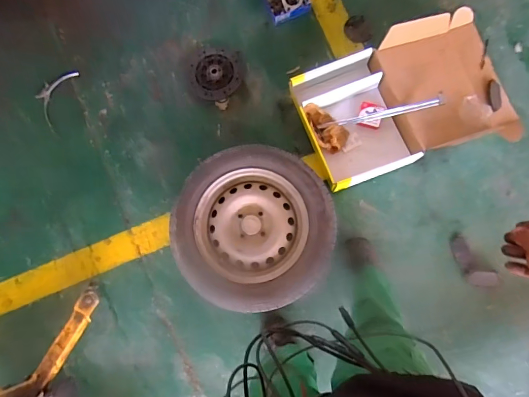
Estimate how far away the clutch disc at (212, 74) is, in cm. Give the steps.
Endpoints: (187, 75), (244, 75)
Actual span: about 23.2 cm
Span in the image = 244 - 187 = 57 px
Focal length: about 370 px
Depth = focal length * actual span / span in the image = 370 * 23.2 / 57 = 150.6 cm
